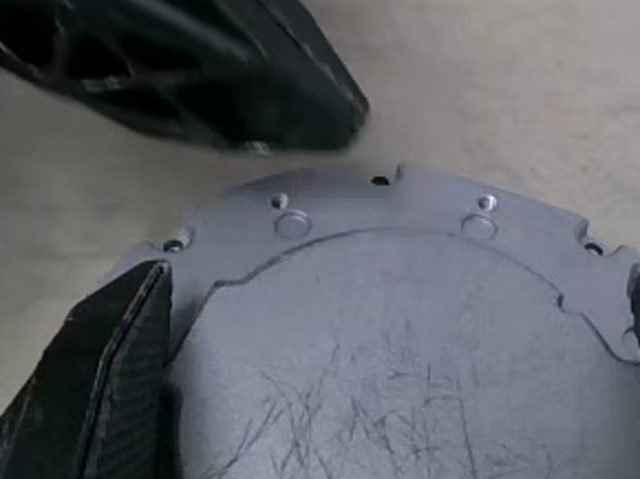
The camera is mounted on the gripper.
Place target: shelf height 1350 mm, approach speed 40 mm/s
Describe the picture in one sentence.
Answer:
Two dark gripper fingers are near a scratched, roundish grey metal-looking part with small holes along its rim, on a pale surface.
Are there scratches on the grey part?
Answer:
Yes, its flat face has many scratches.
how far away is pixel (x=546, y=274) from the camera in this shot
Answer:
Estimated at 11.3 cm.
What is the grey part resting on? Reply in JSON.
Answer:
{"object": "grey part", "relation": "on", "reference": "pale surface"}
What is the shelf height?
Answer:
1350 mm
